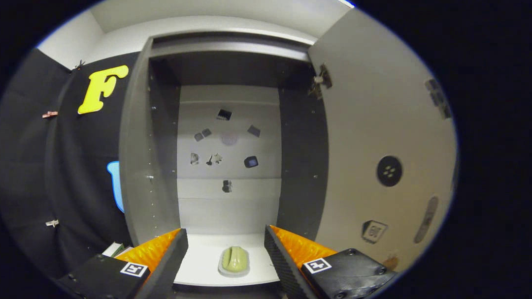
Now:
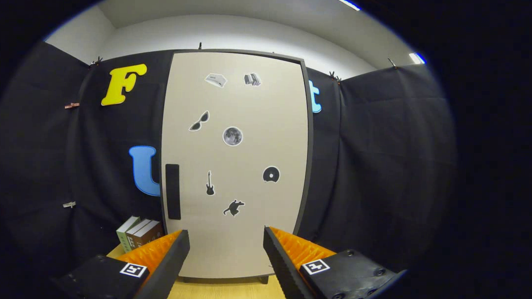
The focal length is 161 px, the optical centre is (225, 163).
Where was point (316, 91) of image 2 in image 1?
hidden
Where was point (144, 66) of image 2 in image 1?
[125, 68]
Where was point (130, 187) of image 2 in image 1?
[111, 207]
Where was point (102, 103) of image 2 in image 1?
[79, 110]
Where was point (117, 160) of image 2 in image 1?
[95, 176]
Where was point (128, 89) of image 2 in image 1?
[106, 94]
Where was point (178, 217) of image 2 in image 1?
hidden
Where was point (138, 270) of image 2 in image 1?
on the gripper
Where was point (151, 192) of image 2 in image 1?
hidden
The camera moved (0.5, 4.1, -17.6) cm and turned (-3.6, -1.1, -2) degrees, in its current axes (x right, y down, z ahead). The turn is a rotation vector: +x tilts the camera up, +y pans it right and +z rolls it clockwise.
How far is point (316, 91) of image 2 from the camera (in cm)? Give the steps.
Match in image 1: hidden, so can't triangulate
Depth by eye ≈ 81.2 cm
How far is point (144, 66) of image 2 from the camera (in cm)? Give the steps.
Match in image 1: (125, 68)
Lens distortion: too large to triangulate
Depth by eye ≈ 72.1 cm
